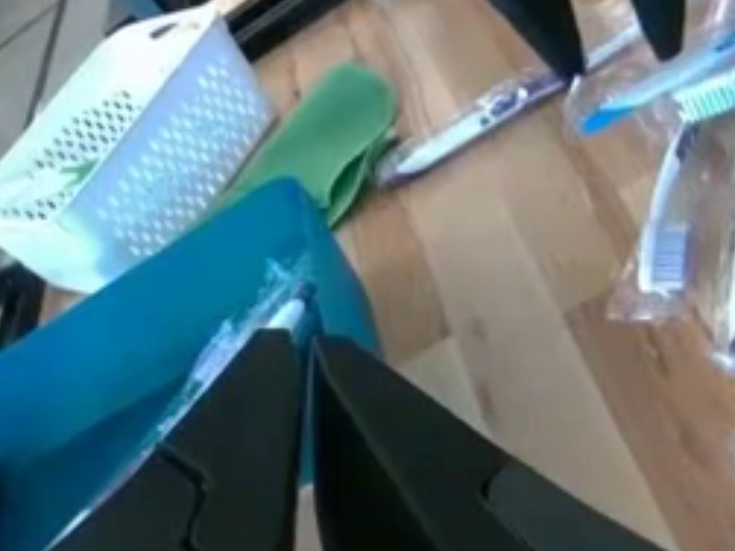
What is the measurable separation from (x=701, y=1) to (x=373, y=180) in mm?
183

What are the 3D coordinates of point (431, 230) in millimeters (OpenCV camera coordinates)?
(29, -23, 477)

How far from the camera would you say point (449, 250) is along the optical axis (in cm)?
46.0

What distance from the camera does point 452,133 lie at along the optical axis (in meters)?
0.505

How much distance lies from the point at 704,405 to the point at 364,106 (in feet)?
0.974

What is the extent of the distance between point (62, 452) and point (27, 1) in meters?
5.441

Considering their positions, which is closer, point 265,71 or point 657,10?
point 657,10

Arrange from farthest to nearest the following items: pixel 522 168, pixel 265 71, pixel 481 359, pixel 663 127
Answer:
pixel 265 71 > pixel 522 168 > pixel 663 127 > pixel 481 359

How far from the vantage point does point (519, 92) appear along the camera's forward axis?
500 mm

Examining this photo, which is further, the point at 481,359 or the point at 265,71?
the point at 265,71

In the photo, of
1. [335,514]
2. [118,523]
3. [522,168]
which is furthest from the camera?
[522,168]

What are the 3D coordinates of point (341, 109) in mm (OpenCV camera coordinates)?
(-18, -101, 580)

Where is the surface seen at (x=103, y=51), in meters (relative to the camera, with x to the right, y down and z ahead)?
(-0.201, -0.171, 0.695)

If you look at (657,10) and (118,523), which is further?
(657,10)

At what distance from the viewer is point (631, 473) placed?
1.101ft

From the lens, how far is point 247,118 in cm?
62.4

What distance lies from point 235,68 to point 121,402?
0.234m

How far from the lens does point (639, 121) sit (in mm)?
449

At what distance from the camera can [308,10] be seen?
725mm

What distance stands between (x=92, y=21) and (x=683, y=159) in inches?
176.20

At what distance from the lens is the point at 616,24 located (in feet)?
1.657

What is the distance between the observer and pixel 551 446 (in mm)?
359

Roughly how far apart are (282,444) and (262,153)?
0.529m
